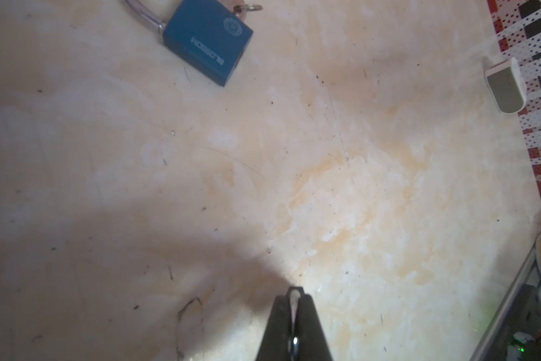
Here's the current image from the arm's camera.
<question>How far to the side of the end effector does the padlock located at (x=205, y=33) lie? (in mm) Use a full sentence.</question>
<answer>The side-to-side move that centers the gripper on the padlock located at (x=205, y=33) is 44 mm to the left.</answer>
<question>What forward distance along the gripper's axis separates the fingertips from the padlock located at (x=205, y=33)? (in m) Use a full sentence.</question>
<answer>Looking down the gripper's axis, the fingertips are behind the padlock located at (x=205, y=33) by 0.072 m.</answer>
